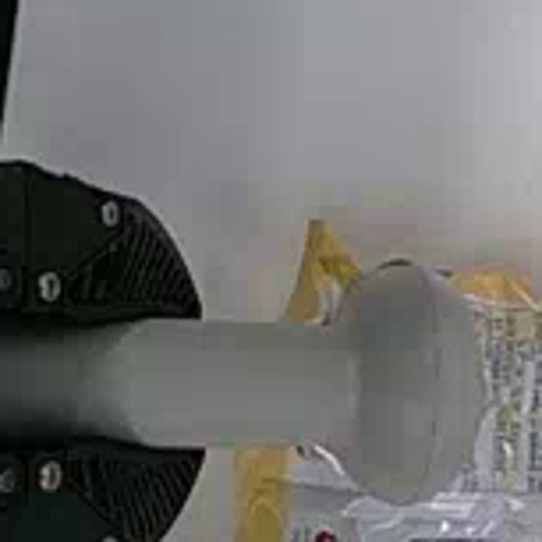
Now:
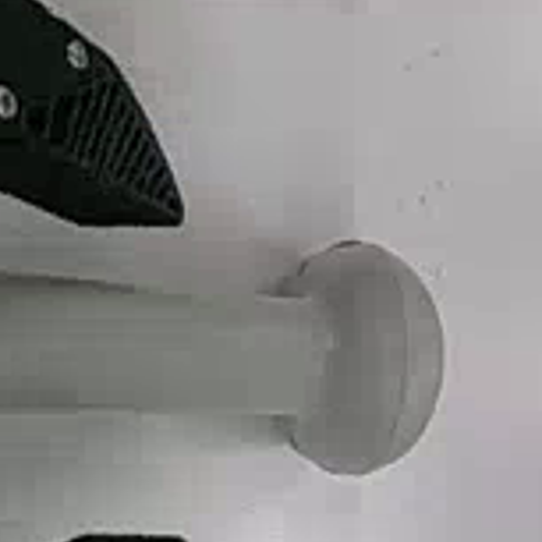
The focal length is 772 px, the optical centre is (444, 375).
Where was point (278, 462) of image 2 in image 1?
out of view
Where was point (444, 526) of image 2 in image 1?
out of view
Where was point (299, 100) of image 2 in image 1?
out of view
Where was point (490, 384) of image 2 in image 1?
out of view
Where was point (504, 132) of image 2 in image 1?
out of view
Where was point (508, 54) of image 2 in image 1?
out of view
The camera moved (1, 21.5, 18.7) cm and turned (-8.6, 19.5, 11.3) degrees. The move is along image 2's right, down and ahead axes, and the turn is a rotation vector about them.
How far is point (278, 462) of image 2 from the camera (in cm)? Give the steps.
Match in image 1: out of view, so can't triangulate
Depth: about 26.8 cm
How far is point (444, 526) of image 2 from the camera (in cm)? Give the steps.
Match in image 1: out of view, so can't triangulate
Depth: about 34.4 cm
